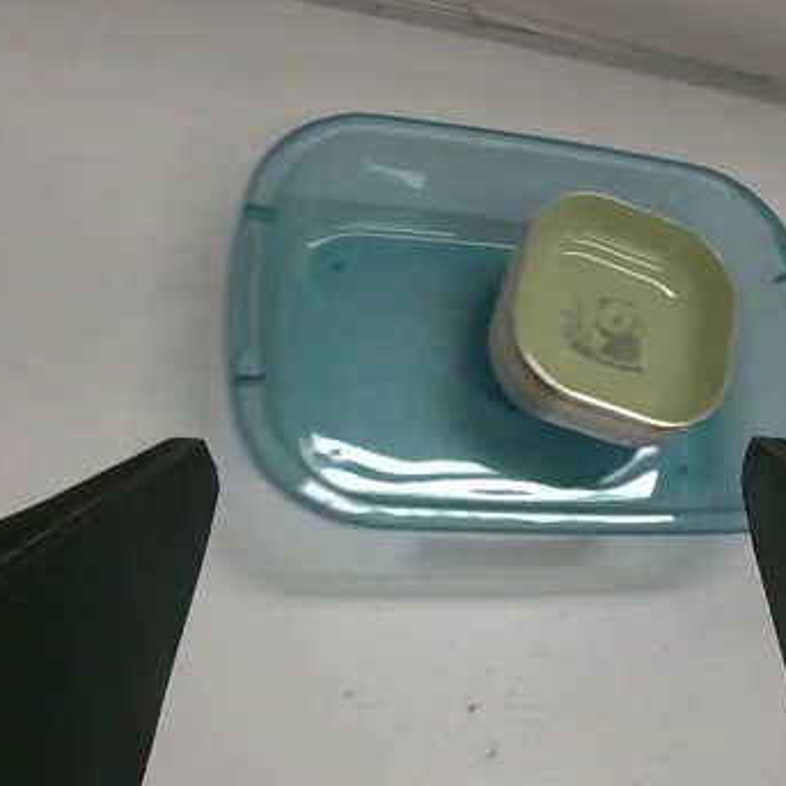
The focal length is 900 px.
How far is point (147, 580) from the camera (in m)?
0.124
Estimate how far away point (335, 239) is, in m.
0.585
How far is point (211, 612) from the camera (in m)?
0.478
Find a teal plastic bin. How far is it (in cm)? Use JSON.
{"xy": [363, 331], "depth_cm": 56.9}
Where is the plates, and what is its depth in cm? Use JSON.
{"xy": [617, 315], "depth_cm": 58.2}
